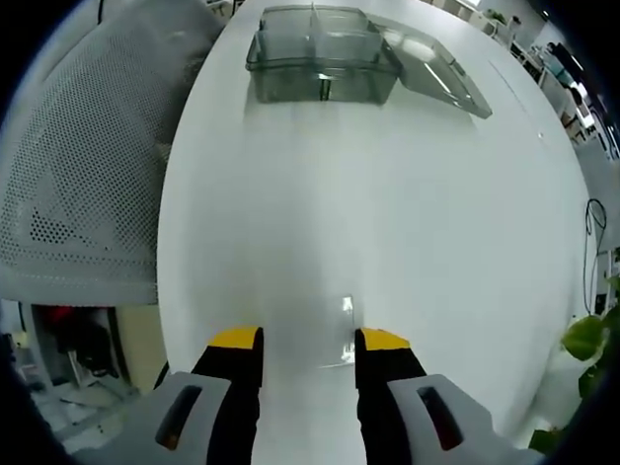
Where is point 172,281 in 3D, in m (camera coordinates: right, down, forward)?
(-0.096, 0.034, 0.120)

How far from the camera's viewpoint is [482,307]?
0.119m

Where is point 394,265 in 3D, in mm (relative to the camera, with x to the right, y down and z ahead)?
(54, 21, 125)

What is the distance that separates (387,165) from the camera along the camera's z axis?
13.9cm

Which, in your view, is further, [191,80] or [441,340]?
[191,80]

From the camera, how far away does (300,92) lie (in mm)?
135

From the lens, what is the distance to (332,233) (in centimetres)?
12.8

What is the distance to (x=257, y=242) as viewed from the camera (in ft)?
0.416

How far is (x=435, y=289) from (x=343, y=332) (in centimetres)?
7.0

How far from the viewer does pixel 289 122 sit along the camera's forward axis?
0.145m

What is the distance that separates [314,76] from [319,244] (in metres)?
0.118

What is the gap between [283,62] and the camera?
10.3 cm

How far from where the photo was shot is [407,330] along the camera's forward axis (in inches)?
4.60

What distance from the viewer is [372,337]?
0.090m

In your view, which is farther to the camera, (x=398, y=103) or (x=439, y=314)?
(x=398, y=103)

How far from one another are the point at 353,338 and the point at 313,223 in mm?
76

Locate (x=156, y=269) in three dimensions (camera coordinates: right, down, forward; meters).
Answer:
(-0.116, 0.027, 0.125)

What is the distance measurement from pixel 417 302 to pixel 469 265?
0.184 ft

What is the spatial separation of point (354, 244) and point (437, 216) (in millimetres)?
68

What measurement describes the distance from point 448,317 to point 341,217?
0.354ft

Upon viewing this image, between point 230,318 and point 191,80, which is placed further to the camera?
point 191,80
